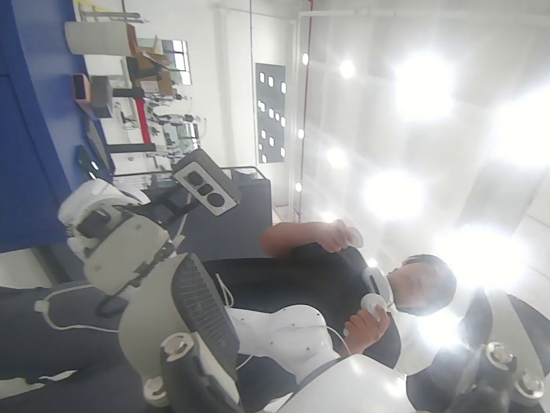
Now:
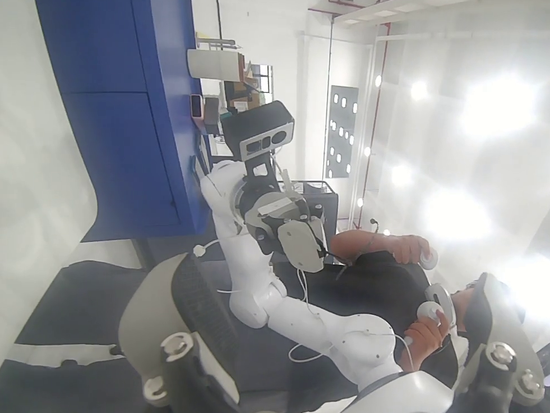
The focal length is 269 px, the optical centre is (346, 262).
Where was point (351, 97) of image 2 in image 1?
[279, 76]
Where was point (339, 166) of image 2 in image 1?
[273, 150]
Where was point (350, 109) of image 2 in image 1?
[278, 88]
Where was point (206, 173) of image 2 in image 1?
[101, 166]
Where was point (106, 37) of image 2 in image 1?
out of view
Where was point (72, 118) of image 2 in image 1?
out of view
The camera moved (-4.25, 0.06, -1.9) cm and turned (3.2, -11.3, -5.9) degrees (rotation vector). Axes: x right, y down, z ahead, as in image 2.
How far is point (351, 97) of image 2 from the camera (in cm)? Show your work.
Match in image 1: (279, 76)
Lens distortion: small
Corrected for the turn = (279, 76) rotated by (-3.2, 11.3, 5.9) degrees = (352, 98)
Disparity in x = 352 - 351 = 1 px, too small to triangulate
Depth ~ 653.0 cm
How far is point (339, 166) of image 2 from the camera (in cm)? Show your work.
Match in image 1: (273, 150)
Lens distortion: small
Corrected for the turn = (273, 150) rotated by (-3.2, 11.3, 5.9) degrees = (339, 166)
Disparity in x = 339 - 339 = 0 px, too small to triangulate
Depth ~ 731.4 cm
